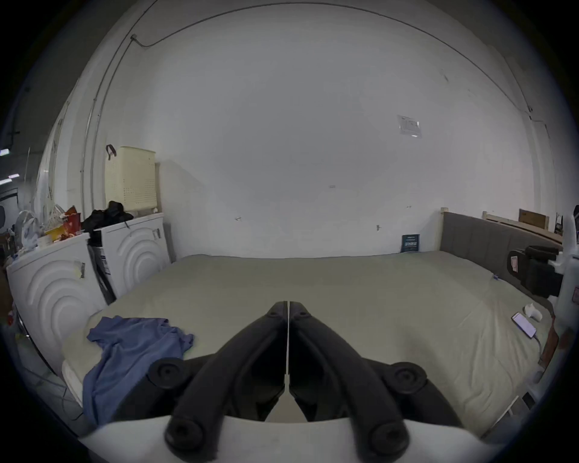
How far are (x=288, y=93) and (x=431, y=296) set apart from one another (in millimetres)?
1443

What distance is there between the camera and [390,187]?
3.440 ft

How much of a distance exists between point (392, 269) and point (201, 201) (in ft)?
4.321

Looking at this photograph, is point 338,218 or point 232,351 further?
point 338,218

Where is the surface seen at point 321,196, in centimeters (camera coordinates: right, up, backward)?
(20.5, 23.5, -108.5)

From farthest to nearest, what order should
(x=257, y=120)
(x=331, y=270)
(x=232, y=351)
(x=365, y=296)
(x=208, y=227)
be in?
(x=208, y=227)
(x=257, y=120)
(x=331, y=270)
(x=365, y=296)
(x=232, y=351)

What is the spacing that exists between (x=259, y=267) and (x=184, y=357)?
25.73 inches

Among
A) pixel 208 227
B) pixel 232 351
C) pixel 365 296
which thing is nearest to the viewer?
pixel 232 351

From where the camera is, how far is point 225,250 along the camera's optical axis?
3.901ft

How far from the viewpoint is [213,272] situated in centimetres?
86.8

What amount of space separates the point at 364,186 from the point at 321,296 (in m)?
0.792

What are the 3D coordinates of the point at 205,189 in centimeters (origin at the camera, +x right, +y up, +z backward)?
(-60.9, 30.9, -110.7)

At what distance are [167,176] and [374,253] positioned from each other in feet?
5.622

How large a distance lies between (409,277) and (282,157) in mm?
1028

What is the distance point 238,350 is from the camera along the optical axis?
2.36 inches

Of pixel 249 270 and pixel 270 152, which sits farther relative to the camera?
pixel 270 152

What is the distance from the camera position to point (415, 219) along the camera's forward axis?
108.1 cm

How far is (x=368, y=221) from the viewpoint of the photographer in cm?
110.4

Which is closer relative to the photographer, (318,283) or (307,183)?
(318,283)

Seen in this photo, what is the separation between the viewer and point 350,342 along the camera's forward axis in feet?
1.313

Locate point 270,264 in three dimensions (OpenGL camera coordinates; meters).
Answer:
(-0.118, -0.193, -1.002)

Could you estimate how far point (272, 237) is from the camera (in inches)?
45.40

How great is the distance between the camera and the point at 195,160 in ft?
3.494
